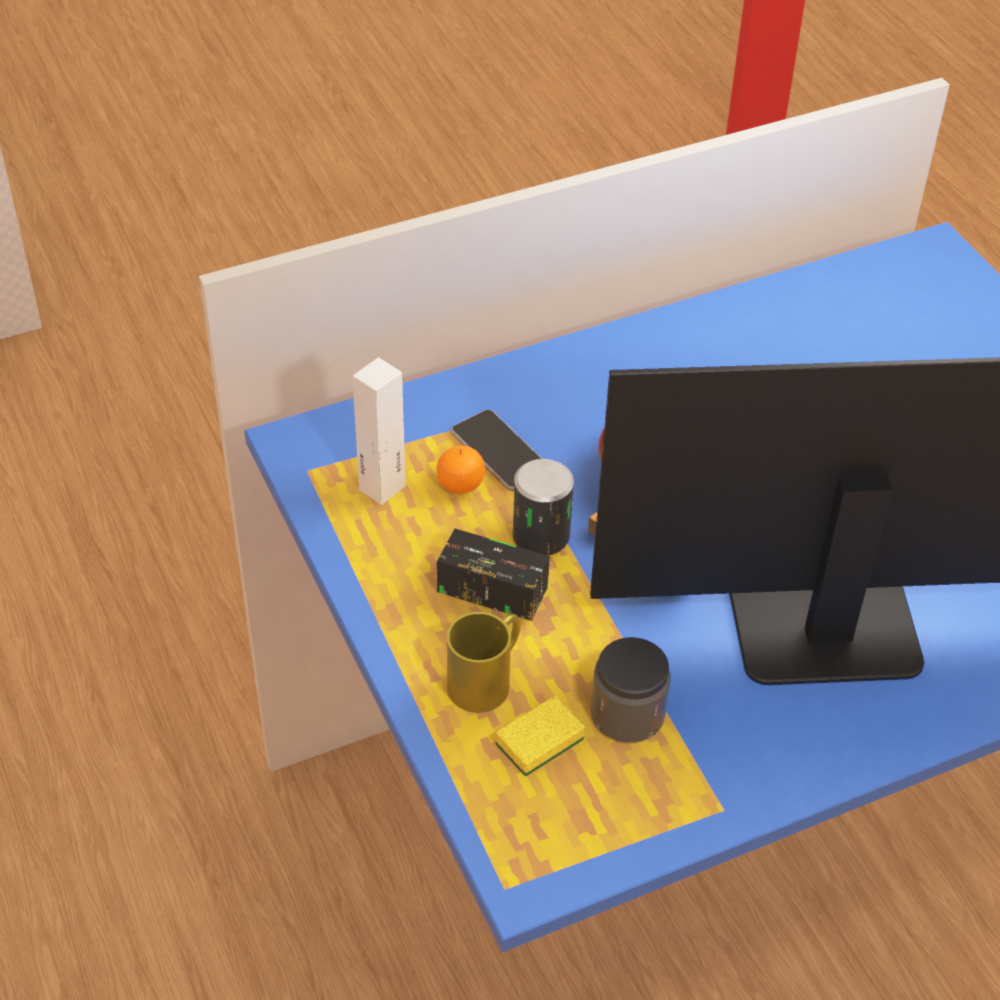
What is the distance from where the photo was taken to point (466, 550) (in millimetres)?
2164

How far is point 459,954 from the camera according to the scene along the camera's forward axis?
2.874 meters

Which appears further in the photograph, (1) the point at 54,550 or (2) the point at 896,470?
(1) the point at 54,550

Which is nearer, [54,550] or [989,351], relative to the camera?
[989,351]

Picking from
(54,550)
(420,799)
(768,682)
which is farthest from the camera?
(54,550)

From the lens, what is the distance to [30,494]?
355.6cm

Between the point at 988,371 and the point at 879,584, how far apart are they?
1.150ft

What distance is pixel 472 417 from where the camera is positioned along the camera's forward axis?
94.42 inches

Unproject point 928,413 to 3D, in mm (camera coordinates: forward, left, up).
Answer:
(1896, -464, 94)

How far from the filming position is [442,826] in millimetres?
1976

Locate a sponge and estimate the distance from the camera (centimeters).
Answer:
(540, 735), 201.8 centimeters

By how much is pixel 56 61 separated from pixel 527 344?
2501 millimetres

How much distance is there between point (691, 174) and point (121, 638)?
1.457 meters

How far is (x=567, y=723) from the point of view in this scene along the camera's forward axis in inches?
79.94

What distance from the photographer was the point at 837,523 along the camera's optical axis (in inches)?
77.90

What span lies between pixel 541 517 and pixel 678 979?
1.040 metres

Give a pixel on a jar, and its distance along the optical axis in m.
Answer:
[630, 690], 1.975 m

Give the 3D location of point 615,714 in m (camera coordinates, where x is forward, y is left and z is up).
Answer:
(2.005, -0.132, -0.246)

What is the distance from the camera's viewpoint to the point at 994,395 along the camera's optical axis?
1883mm
